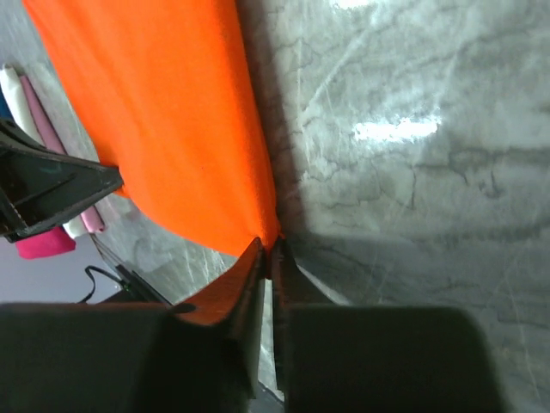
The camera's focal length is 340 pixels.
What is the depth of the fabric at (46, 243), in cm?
54.8
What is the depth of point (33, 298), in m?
0.687
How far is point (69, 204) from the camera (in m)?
0.270
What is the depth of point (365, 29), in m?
0.078
